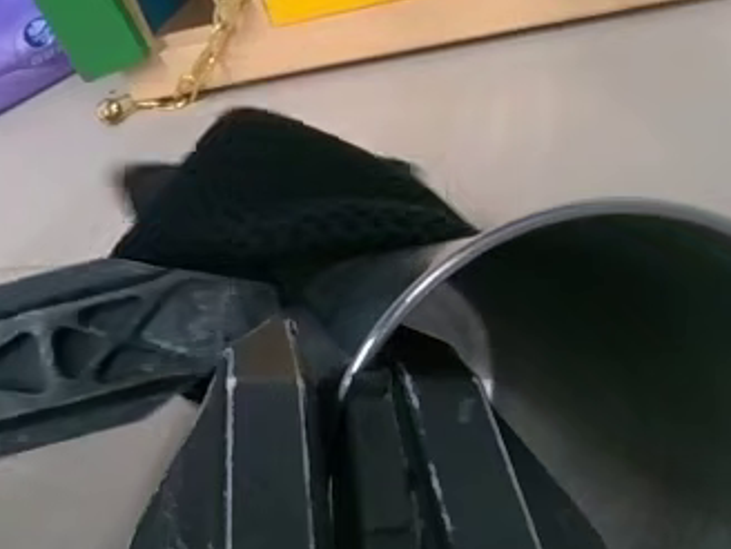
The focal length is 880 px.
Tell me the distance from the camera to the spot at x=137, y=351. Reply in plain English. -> Depth: 5.3 inches.
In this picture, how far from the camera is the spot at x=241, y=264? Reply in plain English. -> Looks like 5.4 inches.
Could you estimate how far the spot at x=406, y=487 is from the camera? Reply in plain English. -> I'd say 2.7 inches.
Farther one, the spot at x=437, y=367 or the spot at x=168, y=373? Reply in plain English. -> The spot at x=168, y=373 is deeper.
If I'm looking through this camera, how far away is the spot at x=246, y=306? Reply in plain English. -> Its depth is about 5.4 inches.
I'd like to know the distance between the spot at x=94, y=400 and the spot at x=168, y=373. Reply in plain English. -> I get 0.5 inches.
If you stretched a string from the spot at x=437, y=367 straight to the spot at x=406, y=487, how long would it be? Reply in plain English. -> Estimated: 0.5 inches.
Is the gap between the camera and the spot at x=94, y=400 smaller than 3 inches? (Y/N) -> N.
